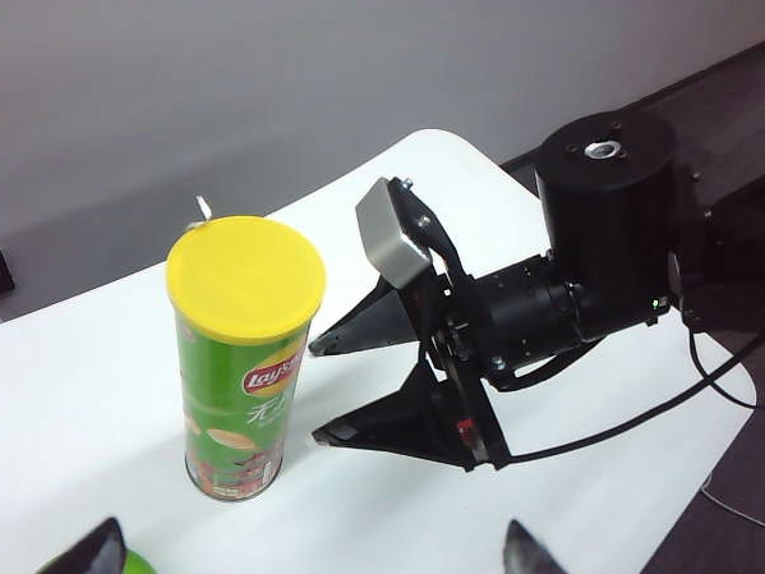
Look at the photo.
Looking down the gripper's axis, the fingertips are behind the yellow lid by 165 mm.
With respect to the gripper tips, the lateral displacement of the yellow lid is 46 mm to the left.
